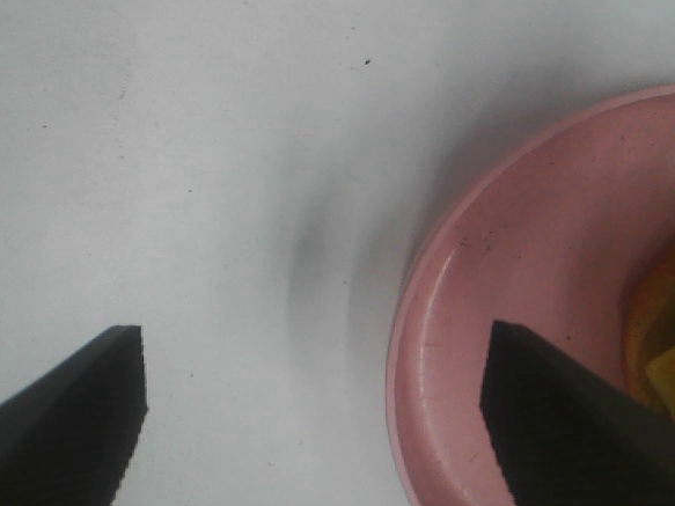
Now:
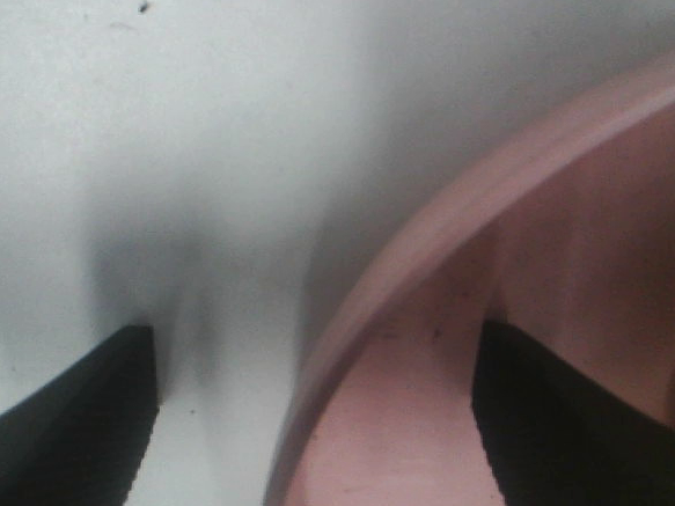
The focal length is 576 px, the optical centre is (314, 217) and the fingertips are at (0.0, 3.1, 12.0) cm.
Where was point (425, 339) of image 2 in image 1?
[482, 251]
